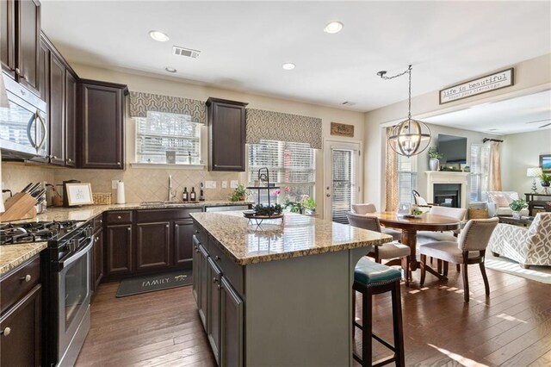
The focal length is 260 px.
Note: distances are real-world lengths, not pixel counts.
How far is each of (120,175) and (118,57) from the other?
160cm

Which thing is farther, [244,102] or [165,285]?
[244,102]

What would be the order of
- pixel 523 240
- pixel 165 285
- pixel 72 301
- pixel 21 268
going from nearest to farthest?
1. pixel 21 268
2. pixel 72 301
3. pixel 165 285
4. pixel 523 240

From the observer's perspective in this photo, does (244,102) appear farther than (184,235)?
Yes

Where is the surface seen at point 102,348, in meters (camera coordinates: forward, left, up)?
(2.07, 1.35, -1.29)

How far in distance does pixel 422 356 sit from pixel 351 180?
4.27 meters

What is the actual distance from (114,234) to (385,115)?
532cm

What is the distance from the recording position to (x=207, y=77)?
13.3ft

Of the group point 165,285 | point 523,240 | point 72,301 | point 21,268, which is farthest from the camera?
point 523,240

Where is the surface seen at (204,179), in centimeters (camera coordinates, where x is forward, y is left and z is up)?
(439, 118, 6)

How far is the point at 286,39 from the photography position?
9.71ft

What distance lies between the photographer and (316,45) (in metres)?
3.10

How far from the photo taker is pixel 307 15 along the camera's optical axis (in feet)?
8.30

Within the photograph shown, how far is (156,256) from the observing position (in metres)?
3.54

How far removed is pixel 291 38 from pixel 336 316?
279cm

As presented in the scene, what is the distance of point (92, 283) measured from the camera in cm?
278

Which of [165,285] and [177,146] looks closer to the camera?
[165,285]

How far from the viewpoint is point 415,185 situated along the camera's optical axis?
264 inches

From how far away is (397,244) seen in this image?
10.5 ft

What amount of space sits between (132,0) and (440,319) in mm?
4065

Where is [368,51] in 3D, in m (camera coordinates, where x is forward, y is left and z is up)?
(3.22, -1.13, 1.62)

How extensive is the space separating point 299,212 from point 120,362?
3.55m

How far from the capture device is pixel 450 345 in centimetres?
209
